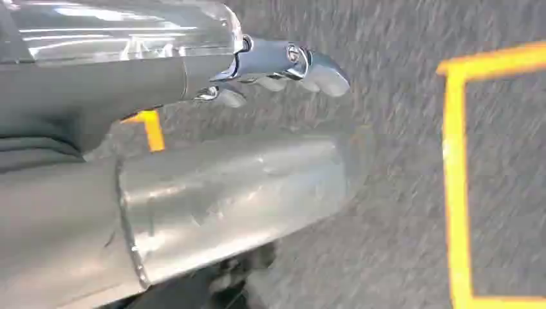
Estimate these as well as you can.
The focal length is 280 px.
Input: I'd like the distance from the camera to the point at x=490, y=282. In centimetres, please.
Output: 74.0 centimetres
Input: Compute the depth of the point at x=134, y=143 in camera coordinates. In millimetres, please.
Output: 811 millimetres
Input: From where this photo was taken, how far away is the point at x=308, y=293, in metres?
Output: 0.811 metres
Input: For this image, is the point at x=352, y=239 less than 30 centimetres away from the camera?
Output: No
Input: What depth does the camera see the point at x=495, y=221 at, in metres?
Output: 0.717 metres
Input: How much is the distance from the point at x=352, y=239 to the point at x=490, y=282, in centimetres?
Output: 38.8 centimetres
